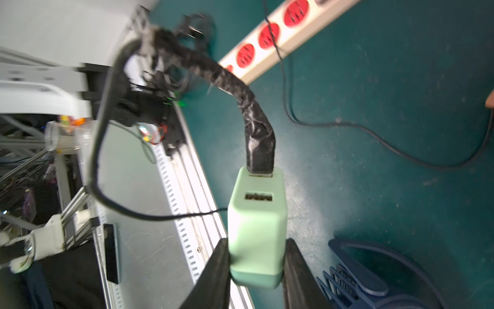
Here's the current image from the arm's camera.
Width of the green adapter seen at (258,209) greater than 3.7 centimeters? no
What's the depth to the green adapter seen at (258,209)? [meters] 0.072 meters
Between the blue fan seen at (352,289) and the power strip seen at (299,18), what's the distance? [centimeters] 30.2 centimeters
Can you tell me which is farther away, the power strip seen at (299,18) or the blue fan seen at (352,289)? the power strip
